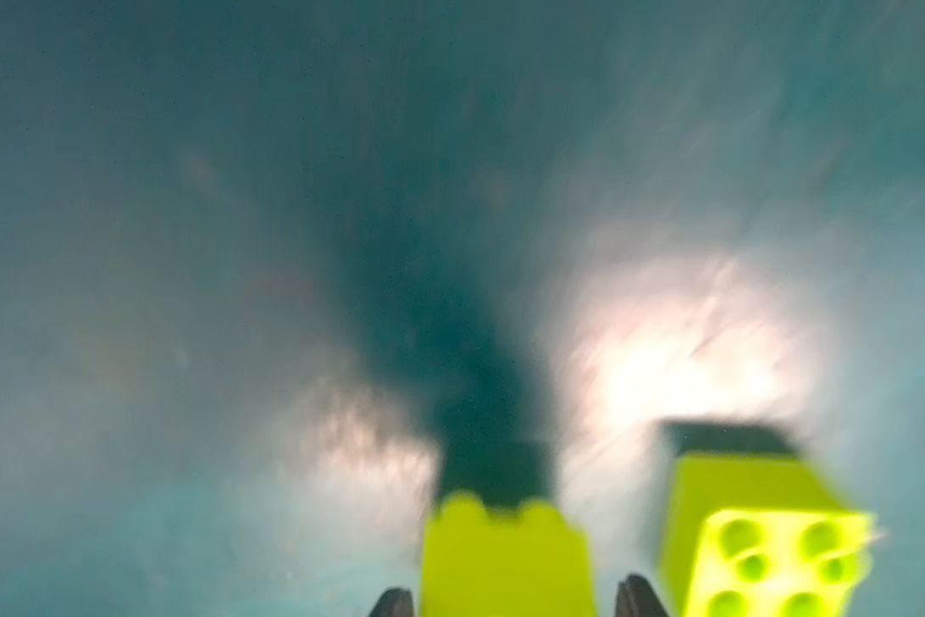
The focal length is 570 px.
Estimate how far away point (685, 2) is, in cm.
10.3
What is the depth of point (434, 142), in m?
0.11
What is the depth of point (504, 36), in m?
0.10
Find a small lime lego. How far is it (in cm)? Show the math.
Position in the image: (505, 596)
Opposite edges: (420, 590), (595, 600)
Span in pixels = √((595 − 420)² + (600 − 590)²) = 175 px
Real span ≈ 3.4 cm
Distance from the camera = focal length × real span / span in pixels = 570 × 3.4 / 175 = 11.1 cm
